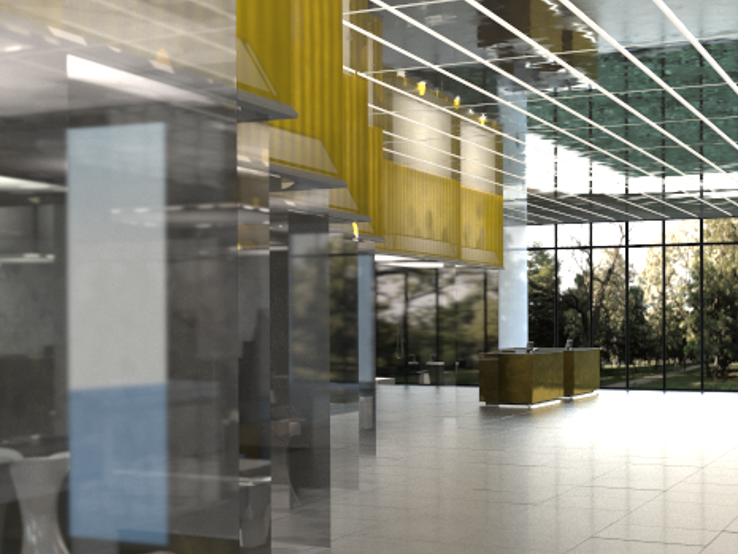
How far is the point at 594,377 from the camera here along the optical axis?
154ft

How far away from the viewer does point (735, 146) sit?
29197 mm

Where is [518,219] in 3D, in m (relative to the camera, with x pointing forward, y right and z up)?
(48.43, 4.97, 1.93)

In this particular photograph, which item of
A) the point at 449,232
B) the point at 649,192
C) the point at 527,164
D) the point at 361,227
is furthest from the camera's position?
the point at 649,192

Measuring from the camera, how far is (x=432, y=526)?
16.3m

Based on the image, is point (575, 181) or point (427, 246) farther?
point (575, 181)

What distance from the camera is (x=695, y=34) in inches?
691

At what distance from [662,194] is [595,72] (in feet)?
66.4

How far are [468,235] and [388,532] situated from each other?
21.1 meters

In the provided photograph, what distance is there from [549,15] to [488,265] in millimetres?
21894

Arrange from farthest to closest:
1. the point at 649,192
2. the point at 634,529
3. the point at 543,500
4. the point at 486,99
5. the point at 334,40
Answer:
the point at 649,192 > the point at 486,99 > the point at 543,500 > the point at 634,529 > the point at 334,40

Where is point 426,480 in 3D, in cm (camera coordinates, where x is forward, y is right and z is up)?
(2101, 82, -310)

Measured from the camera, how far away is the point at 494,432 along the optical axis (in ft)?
99.3

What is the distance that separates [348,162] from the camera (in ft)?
62.9

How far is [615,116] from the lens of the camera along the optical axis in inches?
958

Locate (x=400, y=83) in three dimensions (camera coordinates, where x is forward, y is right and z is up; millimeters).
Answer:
(20317, 424, 2816)

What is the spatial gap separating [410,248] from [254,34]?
22113 millimetres

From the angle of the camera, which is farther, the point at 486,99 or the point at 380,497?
the point at 486,99

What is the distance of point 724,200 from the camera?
41998 mm

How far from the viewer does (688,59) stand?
757 inches

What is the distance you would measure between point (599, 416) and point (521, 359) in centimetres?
444

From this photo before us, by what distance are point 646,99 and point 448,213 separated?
1156 cm

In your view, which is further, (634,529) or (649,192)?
(649,192)
